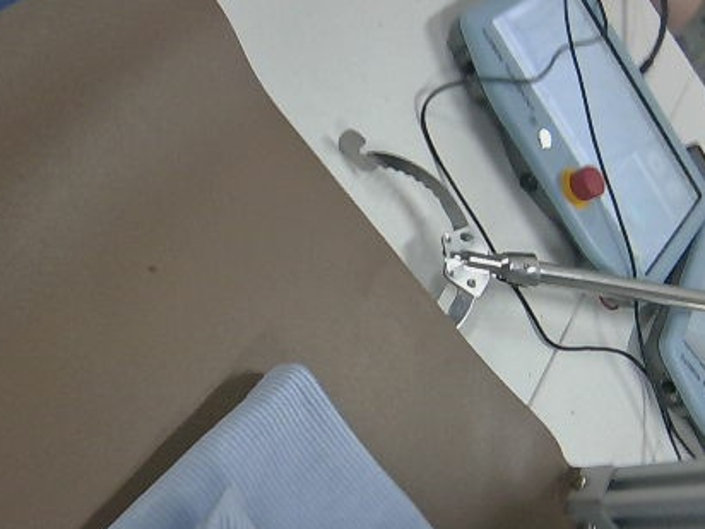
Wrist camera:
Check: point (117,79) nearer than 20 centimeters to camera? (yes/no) No.
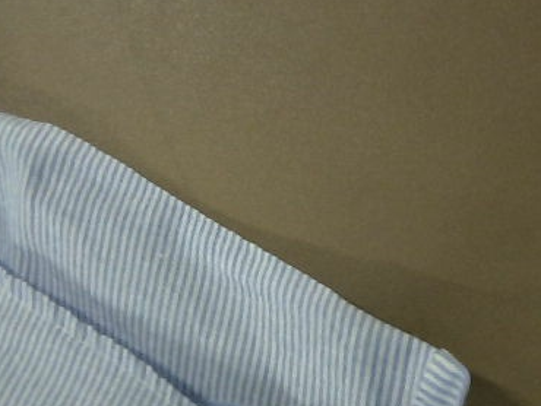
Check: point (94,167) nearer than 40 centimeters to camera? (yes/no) Yes.
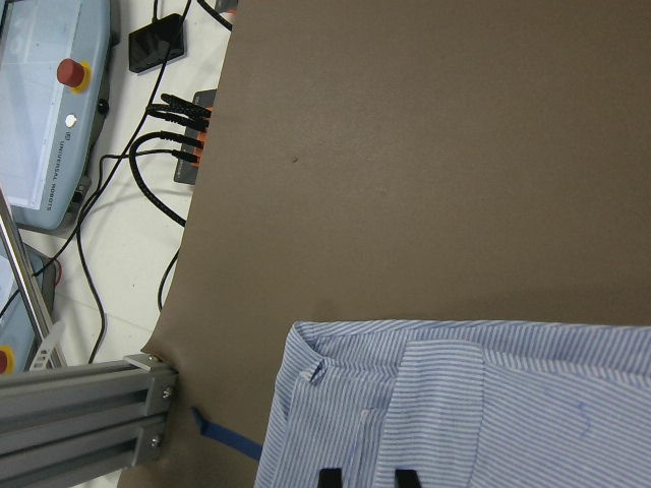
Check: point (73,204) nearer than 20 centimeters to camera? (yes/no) No.
